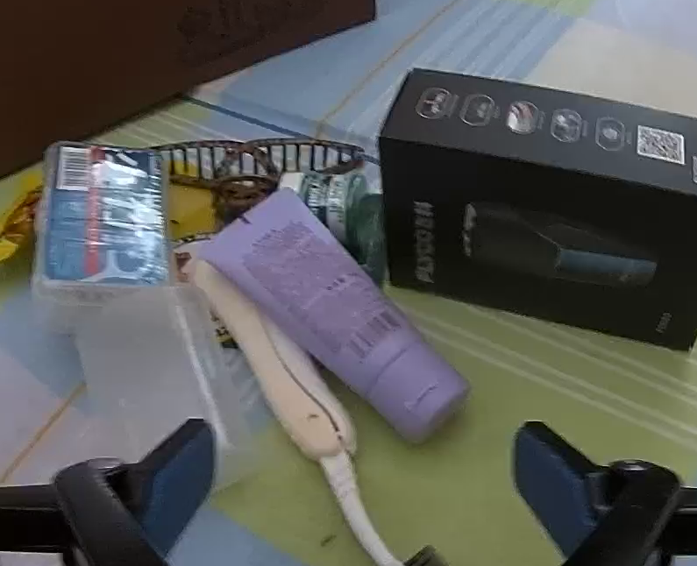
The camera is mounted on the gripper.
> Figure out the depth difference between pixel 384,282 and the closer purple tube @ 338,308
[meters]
0.044 metres.
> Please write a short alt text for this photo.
Assorted personal items and packages on a colorful patterned cloth, seen between two gripper fingers.
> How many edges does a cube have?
A cube has twelve edges.
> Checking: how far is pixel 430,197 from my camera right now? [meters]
0.221 metres.
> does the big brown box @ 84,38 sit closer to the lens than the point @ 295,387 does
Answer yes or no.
No.
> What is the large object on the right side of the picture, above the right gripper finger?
It is a black box with small icons and a square code on its top.
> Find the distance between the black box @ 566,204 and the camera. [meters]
0.202 metres.
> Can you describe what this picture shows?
A gripper reaches toward a cluttered surface with a colorful patterned covering, where a purple tube, a pale handle with a cord, a black box, plastic containers and other small items are lying.
